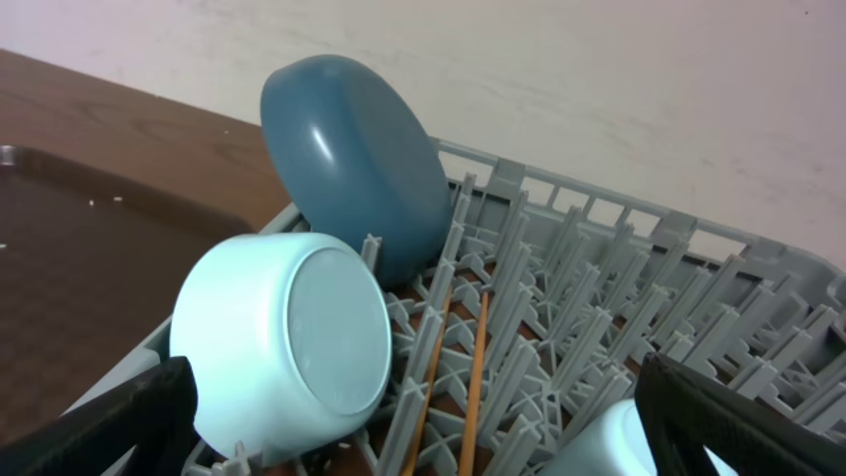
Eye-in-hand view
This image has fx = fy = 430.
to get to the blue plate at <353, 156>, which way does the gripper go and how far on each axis left 4.5 cm, up 0.1 cm, forward 20.9 cm
